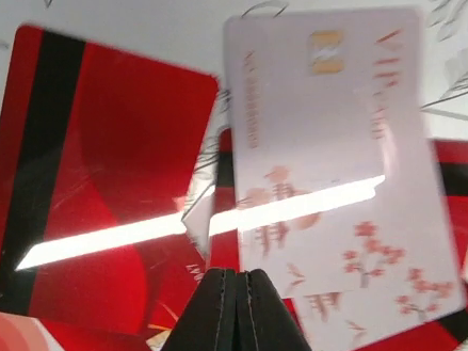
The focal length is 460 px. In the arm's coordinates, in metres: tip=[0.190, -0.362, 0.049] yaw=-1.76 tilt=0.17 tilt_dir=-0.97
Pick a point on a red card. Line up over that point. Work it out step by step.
Red card: at (106, 111)
Spot straight below the gripper: (220, 200)
Error right in the image ≈ -0.030 m
Error up in the image ≈ 0.028 m
Image right, in the arm's axes = (cos(yaw), sin(yaw)) = (cos(-1.76), sin(-1.76)) = (-0.188, -0.982)
Image up, in the arm's axes = (-sin(yaw), cos(yaw)) = (0.982, -0.188)
Move = error right × image right + error up × image up = -0.030 × (-0.188, -0.982) + 0.028 × (0.982, -0.188) = (0.033, 0.024) m
Goal = tip + move = (0.190, -0.362) + (0.033, 0.024) = (0.223, -0.338) m
Length of the move = √(0.033² + 0.024²) = 0.041 m
Lined up before the move (within 0.02 m)? 0.041 ≥ 0.02, so no
